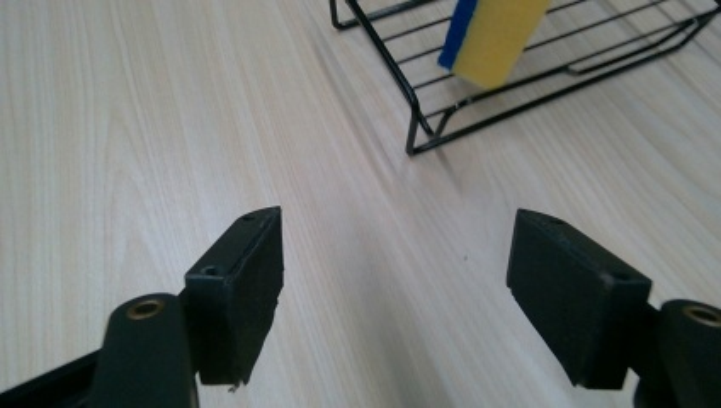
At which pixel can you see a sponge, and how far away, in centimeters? 495,34, 16.6 centimetres
